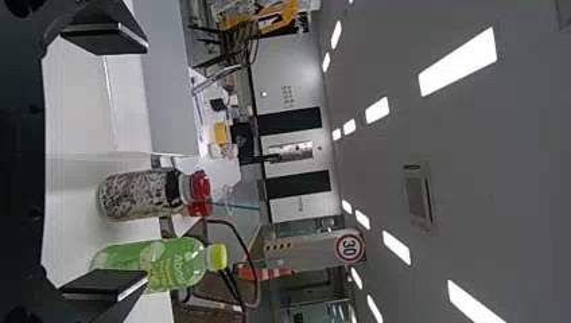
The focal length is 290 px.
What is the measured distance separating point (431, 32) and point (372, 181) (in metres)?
3.060

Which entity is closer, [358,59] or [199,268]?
[199,268]

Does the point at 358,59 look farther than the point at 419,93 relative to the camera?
Yes

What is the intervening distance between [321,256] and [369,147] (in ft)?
7.406

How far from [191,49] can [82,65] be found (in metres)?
3.987

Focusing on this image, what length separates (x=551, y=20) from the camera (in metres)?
1.770

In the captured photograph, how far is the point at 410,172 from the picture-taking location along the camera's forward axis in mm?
3915

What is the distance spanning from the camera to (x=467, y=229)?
2839 millimetres

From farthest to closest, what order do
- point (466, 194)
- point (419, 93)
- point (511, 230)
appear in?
point (419, 93)
point (466, 194)
point (511, 230)

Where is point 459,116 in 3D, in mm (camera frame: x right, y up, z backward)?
(1606, 415, -2740)

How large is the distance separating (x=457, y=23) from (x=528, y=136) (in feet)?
4.060

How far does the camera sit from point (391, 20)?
3.928 meters

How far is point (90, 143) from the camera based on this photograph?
0.891 feet

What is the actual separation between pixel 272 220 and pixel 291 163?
70.35 inches

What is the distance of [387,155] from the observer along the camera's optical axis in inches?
182.93

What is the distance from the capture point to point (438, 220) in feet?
11.031

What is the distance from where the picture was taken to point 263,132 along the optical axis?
8.744 meters

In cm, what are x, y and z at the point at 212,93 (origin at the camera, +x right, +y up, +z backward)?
(-34.0, 29.4, -128.2)

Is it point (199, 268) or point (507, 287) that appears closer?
point (199, 268)

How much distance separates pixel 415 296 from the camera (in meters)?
4.246

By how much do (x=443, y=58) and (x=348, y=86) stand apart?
3.588m

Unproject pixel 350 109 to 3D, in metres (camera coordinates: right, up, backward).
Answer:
(1.332, 1.104, -6.360)

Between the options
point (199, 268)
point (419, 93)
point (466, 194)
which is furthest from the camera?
point (419, 93)
